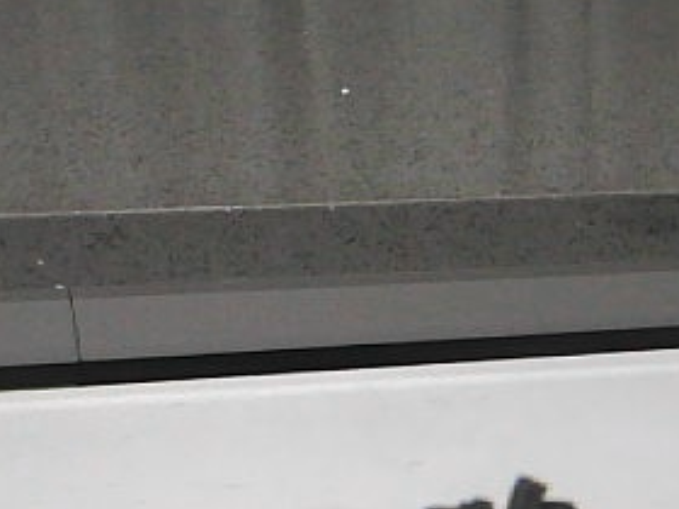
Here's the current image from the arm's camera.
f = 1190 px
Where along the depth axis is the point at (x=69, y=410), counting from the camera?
0.596 meters

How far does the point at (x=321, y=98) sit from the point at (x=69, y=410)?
0.230 meters

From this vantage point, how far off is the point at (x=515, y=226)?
0.575 meters

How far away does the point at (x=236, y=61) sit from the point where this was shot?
0.761 meters

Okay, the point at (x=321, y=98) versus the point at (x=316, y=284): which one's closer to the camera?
the point at (x=316, y=284)

